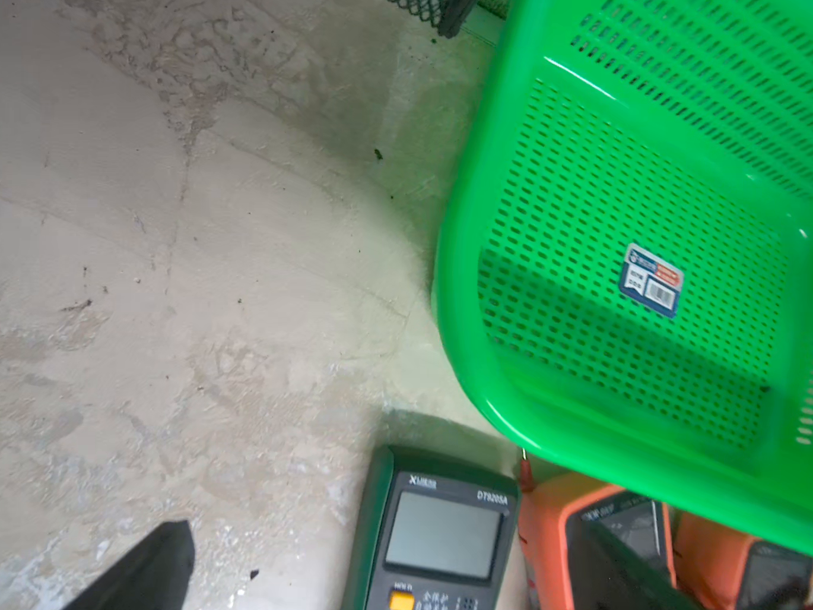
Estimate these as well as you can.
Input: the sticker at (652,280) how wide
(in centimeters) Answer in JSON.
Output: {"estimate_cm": 3.7}
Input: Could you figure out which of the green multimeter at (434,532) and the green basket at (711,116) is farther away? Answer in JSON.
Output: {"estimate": "green basket"}
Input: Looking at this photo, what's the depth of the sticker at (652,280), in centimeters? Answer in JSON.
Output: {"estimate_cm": 28.2}
